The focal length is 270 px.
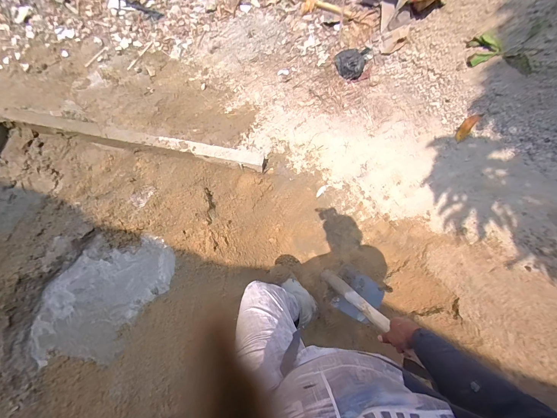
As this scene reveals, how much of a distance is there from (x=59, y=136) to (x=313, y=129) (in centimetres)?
149.2

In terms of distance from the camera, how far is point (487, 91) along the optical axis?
152.6 centimetres

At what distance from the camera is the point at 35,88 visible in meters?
1.69

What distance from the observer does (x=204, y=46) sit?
1791mm

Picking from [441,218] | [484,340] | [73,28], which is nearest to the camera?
[484,340]

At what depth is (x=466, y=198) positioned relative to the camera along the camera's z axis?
1.50 metres

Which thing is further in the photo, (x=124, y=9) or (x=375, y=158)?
(x=124, y=9)

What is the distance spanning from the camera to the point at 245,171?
1.50 metres

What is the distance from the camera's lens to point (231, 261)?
4.016 feet

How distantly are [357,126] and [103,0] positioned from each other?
1982 mm

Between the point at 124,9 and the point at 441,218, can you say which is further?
the point at 124,9

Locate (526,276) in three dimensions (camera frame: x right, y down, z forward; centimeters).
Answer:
(119.1, 32.4, 128.5)

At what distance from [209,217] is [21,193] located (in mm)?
1123

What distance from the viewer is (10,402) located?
1.00m

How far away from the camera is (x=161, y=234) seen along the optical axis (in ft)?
3.98

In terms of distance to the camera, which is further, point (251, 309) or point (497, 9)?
point (497, 9)

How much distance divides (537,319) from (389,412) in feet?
4.25

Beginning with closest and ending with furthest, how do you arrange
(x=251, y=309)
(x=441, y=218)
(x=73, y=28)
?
(x=251, y=309)
(x=441, y=218)
(x=73, y=28)

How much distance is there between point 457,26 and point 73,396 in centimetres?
260.2

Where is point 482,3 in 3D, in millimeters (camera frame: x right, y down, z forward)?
(1143, -1152, 1503)

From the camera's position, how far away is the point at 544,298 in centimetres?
121.0

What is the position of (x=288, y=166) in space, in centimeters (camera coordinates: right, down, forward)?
(5.6, -24.2, 154.0)

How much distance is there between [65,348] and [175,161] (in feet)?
3.23
